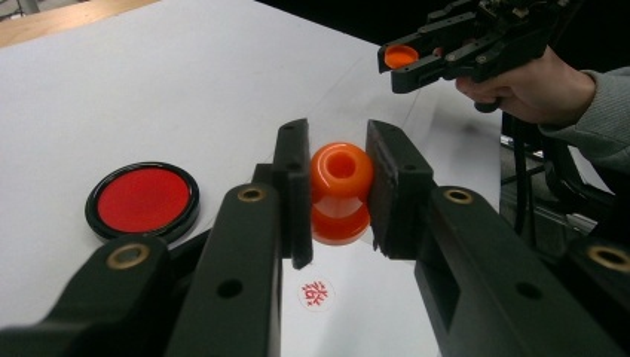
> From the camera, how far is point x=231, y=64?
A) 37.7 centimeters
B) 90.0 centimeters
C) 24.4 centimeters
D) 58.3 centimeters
A
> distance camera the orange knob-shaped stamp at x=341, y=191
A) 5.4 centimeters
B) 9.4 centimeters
B
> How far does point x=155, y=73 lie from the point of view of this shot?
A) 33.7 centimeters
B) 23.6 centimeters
A
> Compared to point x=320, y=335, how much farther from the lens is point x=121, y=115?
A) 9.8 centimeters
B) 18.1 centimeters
A
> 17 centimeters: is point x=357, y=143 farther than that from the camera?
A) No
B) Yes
B
